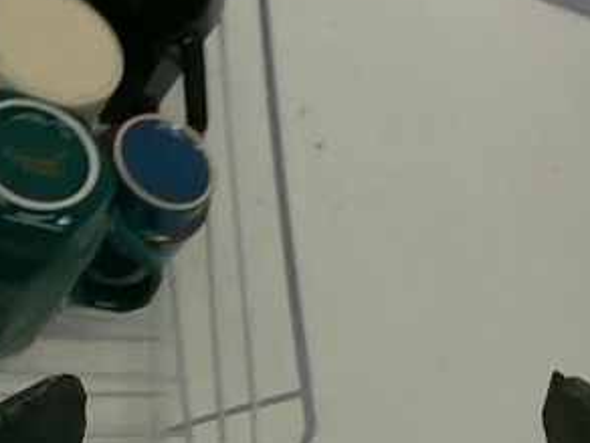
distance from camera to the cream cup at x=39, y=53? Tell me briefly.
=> Depth: 35.7 centimeters.
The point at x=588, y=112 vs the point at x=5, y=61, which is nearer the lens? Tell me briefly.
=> Closer: the point at x=5, y=61
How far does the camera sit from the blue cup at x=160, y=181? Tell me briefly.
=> Estimated at 36.6 centimeters.
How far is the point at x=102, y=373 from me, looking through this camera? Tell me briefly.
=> Estimated at 41.7 centimeters.
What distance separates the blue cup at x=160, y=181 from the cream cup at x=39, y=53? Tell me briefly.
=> I get 7.4 centimeters.
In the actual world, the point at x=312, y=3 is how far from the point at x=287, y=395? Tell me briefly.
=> Around 30.4 centimeters.
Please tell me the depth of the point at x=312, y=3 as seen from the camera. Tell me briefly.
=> It's 61.0 centimeters away.
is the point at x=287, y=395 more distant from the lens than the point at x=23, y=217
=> Yes.
